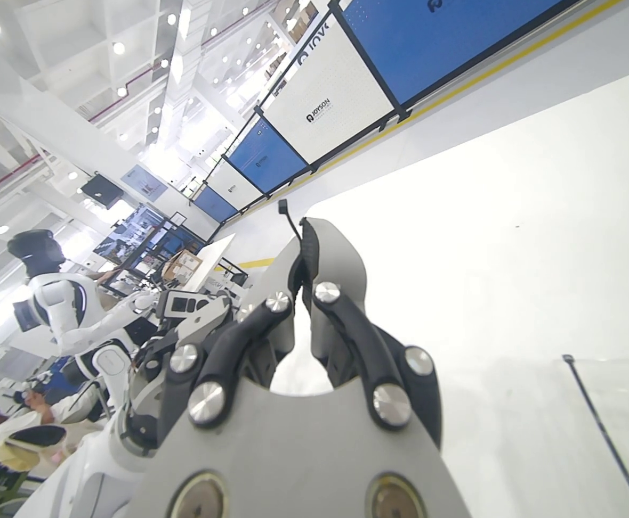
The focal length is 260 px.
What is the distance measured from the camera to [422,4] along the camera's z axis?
147.7 cm

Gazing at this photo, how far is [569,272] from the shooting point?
9.04 inches

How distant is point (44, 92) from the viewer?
3478 millimetres

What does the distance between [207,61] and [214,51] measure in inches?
13.33

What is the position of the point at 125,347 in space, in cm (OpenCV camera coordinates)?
(-113.0, 52.1, 144.4)

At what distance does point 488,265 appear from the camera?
0.284m

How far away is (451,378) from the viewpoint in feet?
0.810

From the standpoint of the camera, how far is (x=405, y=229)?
0.409 metres

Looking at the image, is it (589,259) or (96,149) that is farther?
(96,149)

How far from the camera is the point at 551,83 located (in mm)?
1182

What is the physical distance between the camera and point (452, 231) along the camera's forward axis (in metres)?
0.343

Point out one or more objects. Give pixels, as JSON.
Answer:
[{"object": "zip tie", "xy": [285, 208]}]

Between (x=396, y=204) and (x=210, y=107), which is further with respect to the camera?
(x=210, y=107)

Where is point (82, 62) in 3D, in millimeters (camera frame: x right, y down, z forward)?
(-5028, -4295, 4648)

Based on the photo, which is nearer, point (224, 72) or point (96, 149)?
point (96, 149)

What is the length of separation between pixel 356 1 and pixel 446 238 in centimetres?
219.6

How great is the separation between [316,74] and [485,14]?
4.054 ft

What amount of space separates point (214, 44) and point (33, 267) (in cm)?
804.8
